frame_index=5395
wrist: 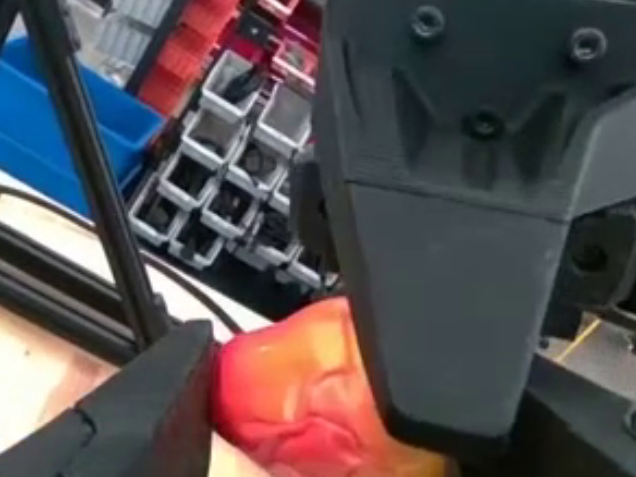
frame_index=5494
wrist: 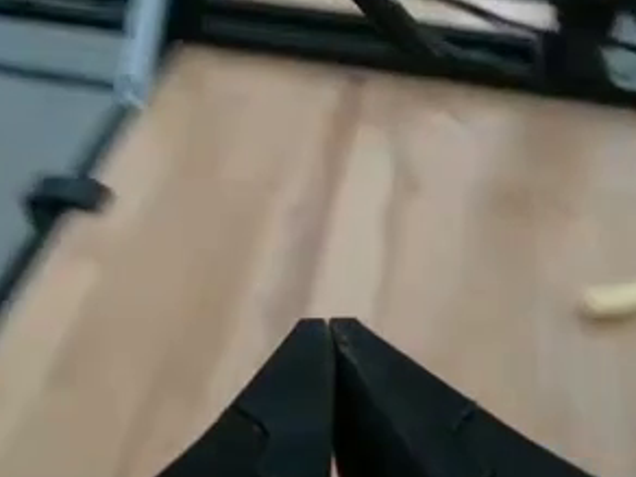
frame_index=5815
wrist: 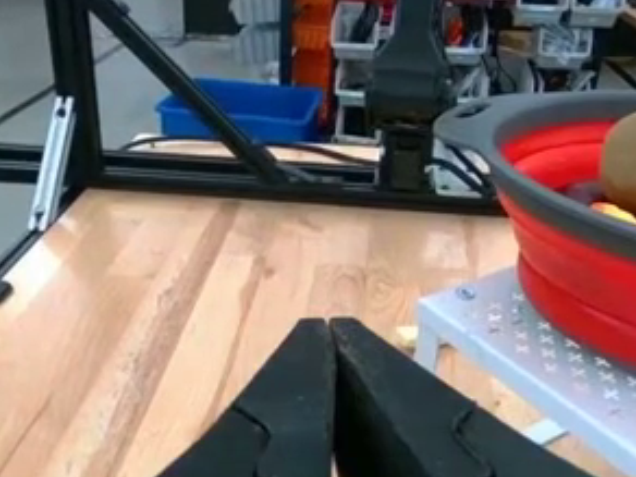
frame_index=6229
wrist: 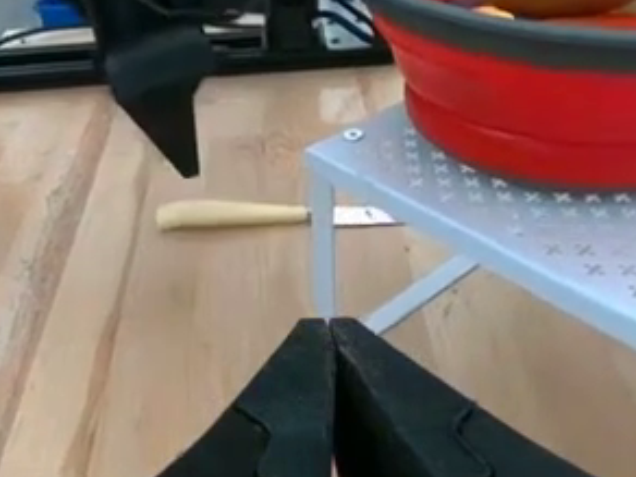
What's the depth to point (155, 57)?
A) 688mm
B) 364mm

B

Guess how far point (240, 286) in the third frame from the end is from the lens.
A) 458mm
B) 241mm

A

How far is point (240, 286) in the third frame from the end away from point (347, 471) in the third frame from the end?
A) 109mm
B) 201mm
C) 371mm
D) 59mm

C

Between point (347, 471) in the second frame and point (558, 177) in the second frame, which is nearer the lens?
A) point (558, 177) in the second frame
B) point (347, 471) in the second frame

B

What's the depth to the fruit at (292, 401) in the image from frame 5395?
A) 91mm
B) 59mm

A

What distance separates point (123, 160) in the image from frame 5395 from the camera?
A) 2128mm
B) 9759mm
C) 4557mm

A

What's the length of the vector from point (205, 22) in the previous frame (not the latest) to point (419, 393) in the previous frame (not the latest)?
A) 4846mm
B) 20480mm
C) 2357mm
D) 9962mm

A

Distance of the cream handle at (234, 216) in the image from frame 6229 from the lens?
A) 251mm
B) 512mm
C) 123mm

B

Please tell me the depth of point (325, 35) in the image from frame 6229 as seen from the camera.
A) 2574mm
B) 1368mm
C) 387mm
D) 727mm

D

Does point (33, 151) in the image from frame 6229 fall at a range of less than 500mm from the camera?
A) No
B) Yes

A

